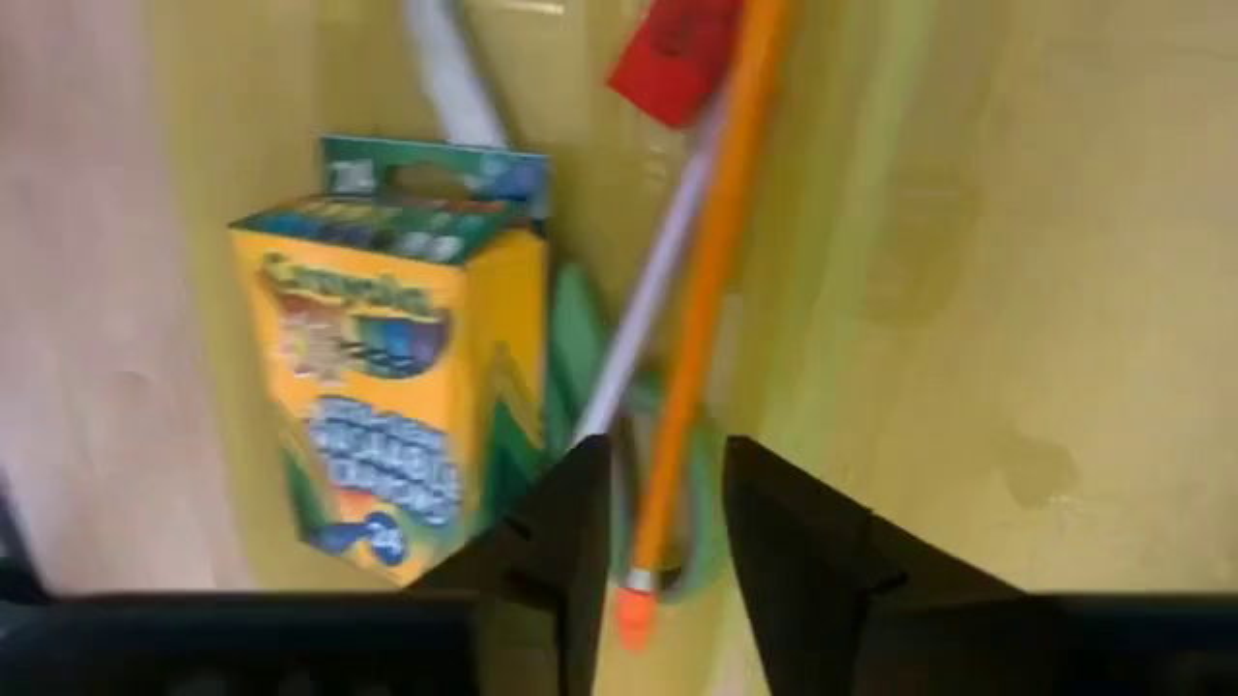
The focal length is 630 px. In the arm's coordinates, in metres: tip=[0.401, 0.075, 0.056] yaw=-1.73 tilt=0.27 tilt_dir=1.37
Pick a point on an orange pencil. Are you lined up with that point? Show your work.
Orange pencil: pixel (707, 290)
Going straight down, the gripper lands at: (723, 326)
Gap right in the image ≈ -0.003 m
Gap up in the image ≈ 0.015 m
Image right, in the arm's axes = (cos(yaw), sin(yaw)) = (cos(-1.73), sin(-1.73)) = (-0.159, -0.987)
Image up, in the arm's axes = (-sin(yaw), cos(yaw)) = (0.987, -0.159)
Move = gap right · image right + gap up · image up = -0.003 · (-0.159, -0.987) + 0.015 · (0.987, -0.159) = (0.015, 0.001) m
Goal = tip + move = (0.401, 0.075) + (0.015, 0.001) = (0.416, 0.076) m
Length of the move = √(0.015² + 0.001²) = 0.015 m
Lined up (within 0.02 m)? 0.015 < 0.02, so yes
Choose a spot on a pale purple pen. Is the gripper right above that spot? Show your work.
Pale purple pen: pixel (648, 290)
Going straight down, the gripper lands at: (723, 326)
Gap right in the image ≈ -0.020 m
Gap up in the image ≈ 0.012 m
Image right, in the arm's axes = (cos(yaw), sin(yaw)) = (cos(-1.73), sin(-1.73)) = (-0.159, -0.987)
Image up, in the arm's axes = (-sin(yaw), cos(yaw)) = (0.987, -0.159)
Move = gap right · image right + gap up · image up = -0.020 · (-0.159, -0.987) + 0.012 · (0.987, -0.159) = (0.015, 0.018) m
Goal = tip + move = (0.401, 0.075) + (0.015, 0.018) = (0.416, 0.093) m
Length of the move = √(0.015² + 0.018²) = 0.023 m
Lined up (within 0.02 m)? 0.023 ≥ 0.02, so no
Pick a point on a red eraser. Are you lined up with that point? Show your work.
Red eraser: pixel (676, 47)
Going straight down, the gripper lands at: (723, 326)
Gap right in the image ≈ -0.015 m
Gap up in the image ≈ 0.072 m
Image right, in the arm's axes = (cos(yaw), sin(yaw)) = (cos(-1.73), sin(-1.73)) = (-0.159, -0.987)
Image up, in the arm's axes = (-sin(yaw), cos(yaw)) = (0.987, -0.159)
Move = gap right · image right + gap up · image up = -0.015 · (-0.159, -0.987) + 0.072 · (0.987, -0.159) = (0.073, 0.003) m
Goal = tip + move = (0.401, 0.075) + (0.073, 0.003) = (0.474, 0.078) m
Length of the move = √(0.073² + 0.003²) = 0.073 m
Lined up (within 0.02 m)? 0.073 ≥ 0.02, so no
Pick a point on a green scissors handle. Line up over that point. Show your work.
Green scissors handle: pixel (571, 368)
Going straight down, the gripper lands at: (723, 326)
Gap right in the image ≈ -0.041 m
Gap up in the image ≈ -0.012 m
Image right, in the arm's axes = (cos(yaw), sin(yaw)) = (cos(-1.73), sin(-1.73)) = (-0.159, -0.987)
Image up, in the arm's axes = (-sin(yaw), cos(yaw)) = (0.987, -0.159)
Move = gap right · image right + gap up · image up = -0.041 · (-0.159, -0.987) + (-0.012) · (0.987, -0.159) = (-0.005, 0.042) m
Goal = tip + move = (0.401, 0.075) + (-0.005, 0.042) = (0.396, 0.117) m
Length of the move = √((-0.005)² + 0.042²) = 0.042 m
Lined up already (within 0.02 m)? 0.042 ≥ 0.02, so no
